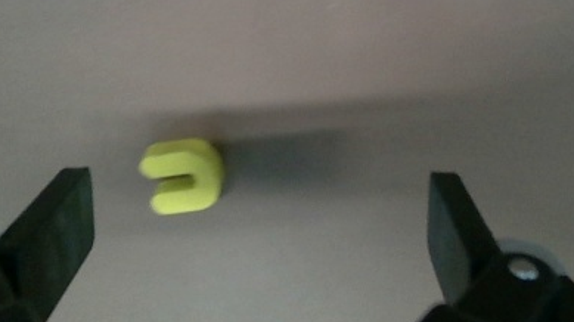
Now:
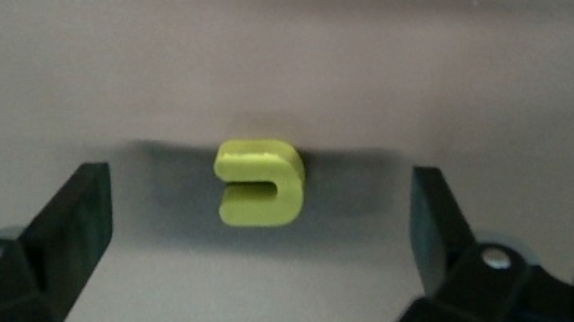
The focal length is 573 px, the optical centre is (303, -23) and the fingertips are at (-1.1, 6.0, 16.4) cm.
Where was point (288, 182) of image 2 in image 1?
[203, 172]
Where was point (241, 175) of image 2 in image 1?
[164, 171]
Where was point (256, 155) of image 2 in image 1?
[174, 154]
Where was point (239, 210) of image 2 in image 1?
[169, 200]
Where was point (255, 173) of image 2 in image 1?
[175, 168]
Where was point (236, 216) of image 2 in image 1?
[167, 205]
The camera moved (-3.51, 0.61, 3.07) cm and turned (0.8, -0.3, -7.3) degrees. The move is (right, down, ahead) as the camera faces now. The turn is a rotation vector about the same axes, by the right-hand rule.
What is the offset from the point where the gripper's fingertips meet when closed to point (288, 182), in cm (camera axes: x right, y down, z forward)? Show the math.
Same point in image 1: (203, 172)
Lens distortion: small
Corrected for the turn = (203, 172) rotated by (-0.8, 0.3, 7.3) degrees = (181, 167)
Parallax in x = 181 - 288 = -107 px
Pixels from centre = 181 - 303 = -122 px
Depth = (focal length · move right - pixels from centre · move ahead) / parallax = (573 · (-3.51) - (-122) · 3.07) / (-107) = (-2011.23 - (-374.54)) / (-107) = -1636.69 / (-107) = 15.3 cm
Right of the camera = (x - centre x) · depth / focal length = (288 - 303) · 15.3 / 573 = -0.4 cm
Down from the camera = (y - centre y) · depth / focal length = (182 - (-23)) · 15.3 / 573 = 5.5 cm
From the fingertips = (right, down, depth) - fingertips = (-0.4, 5.5, 15.3) - (-1.1, 6.0, 16.4) = (0.7, -0.5, -1.1) cm
Between the fingers? yes
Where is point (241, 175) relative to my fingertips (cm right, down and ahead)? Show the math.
Same point in image 1: (164, 171)
Lens distortion: small
Corrected for the turn = (164, 171) rotated by (-0.8, 0.3, 7.3) degrees = (142, 161)
Parallax in x = 142 - 241 = -99 px
Pixels from centre = 142 - 303 = -161 px
Depth = (focal length · move right - pixels from centre · move ahead) / parallax = (573 · (-3.51) - (-161) · 3.07) / (-99) = (-2011.23 - (-494.27)) / (-99) = -1516.96 / (-99) = 15.3 cm
Right of the camera = (x - centre x) · depth / focal length = (241 - 303) · 15.3 / 573 = -1.7 cm
Down from the camera = (y - centre y) · depth / focal length = (175 - (-23)) · 15.3 / 573 = 5.3 cm
From the fingertips = (right, down, depth) - fingertips = (-1.7, 5.3, 15.3) - (-1.1, 6.0, 16.4) = (-0.6, -0.7, -1.1) cm
Between the fingers? yes
